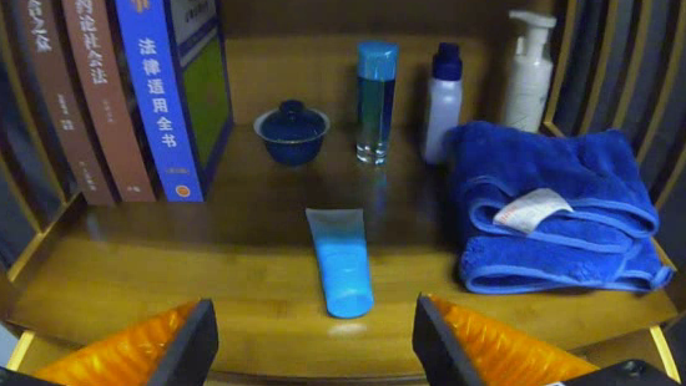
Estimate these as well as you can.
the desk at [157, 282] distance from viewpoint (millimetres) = 281
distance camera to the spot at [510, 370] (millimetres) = 95
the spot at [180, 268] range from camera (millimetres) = 295
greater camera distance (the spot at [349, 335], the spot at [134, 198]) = spot at [134, 198]
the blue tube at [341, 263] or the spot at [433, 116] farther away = spot at [433, 116]
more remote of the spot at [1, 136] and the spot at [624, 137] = spot at [624, 137]
